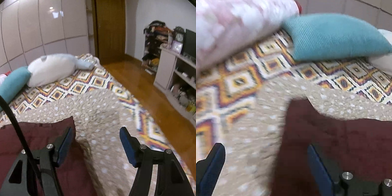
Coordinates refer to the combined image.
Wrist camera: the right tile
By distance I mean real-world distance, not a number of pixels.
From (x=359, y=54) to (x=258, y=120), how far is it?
44.6 cm

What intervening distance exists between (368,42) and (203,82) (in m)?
0.58

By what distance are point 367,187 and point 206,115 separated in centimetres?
34.1

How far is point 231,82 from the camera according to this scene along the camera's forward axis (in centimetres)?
40.2

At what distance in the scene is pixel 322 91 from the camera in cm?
42.7

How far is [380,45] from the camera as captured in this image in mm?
501

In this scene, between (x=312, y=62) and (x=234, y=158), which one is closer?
(x=234, y=158)

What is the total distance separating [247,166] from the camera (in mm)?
237

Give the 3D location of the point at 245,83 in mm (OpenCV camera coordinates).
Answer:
(-134, -42, 408)

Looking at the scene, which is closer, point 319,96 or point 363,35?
point 319,96

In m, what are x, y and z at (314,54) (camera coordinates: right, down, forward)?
(0.070, -0.146, 0.500)

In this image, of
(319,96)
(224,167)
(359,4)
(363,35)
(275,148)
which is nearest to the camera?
(224,167)

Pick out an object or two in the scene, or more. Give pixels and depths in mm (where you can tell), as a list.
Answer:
- teal cushion (332, 37): 490 mm
- patterned bedspread (223, 89): 377 mm
- maroon garment (362, 163)

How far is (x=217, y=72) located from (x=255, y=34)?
21.7 cm

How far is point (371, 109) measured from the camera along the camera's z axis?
40.2 cm

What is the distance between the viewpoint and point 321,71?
511 mm

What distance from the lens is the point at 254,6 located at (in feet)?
1.66

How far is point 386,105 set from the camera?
1.405 ft
